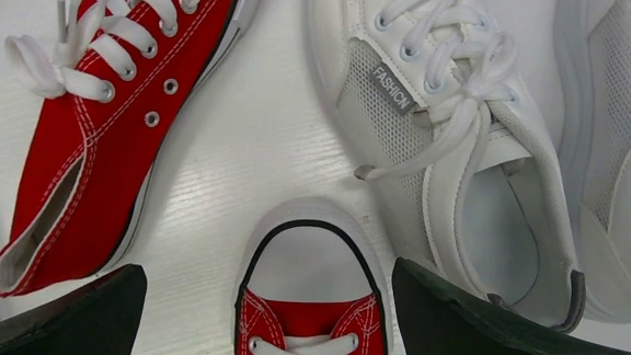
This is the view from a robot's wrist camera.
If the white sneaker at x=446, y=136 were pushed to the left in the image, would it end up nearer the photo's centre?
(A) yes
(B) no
(A) yes

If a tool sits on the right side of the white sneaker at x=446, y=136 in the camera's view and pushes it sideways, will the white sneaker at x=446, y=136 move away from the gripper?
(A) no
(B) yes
(A) no

